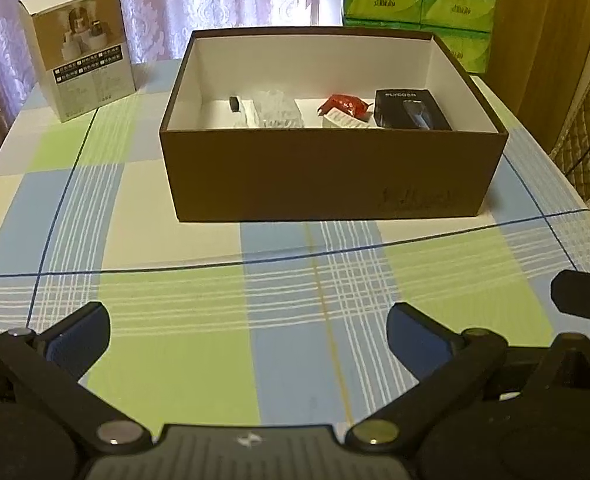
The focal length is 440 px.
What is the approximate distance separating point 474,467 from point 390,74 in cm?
61.0

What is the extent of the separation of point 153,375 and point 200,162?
19.7cm

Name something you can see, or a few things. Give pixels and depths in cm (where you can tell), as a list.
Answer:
- brown box [334,171]: 41.2 cm
- black carton [412,108]: 53.2 cm
- clear plastic packet [275,108]
- tablecloth [193,354]: 36.2 cm
- red packet [346,104]: 56.8 cm

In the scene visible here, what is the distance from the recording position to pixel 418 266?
17.00 inches

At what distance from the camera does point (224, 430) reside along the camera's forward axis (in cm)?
6.2

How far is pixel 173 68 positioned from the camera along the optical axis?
680 millimetres

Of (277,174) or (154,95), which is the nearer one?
(277,174)

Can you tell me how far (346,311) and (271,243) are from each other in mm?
107

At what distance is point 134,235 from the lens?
44.5 centimetres

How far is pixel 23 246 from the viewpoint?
423 mm

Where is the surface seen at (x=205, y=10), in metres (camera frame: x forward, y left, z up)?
(1.374, 0.305, 0.808)

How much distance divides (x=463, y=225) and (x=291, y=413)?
282 millimetres

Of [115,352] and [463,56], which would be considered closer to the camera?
[115,352]

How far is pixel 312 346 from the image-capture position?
373mm

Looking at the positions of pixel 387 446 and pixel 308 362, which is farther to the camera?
pixel 308 362

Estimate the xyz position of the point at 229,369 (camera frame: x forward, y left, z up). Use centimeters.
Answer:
(35.4, 5.3, -11.0)

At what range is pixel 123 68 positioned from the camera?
58.6 centimetres

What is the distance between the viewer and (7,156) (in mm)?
517
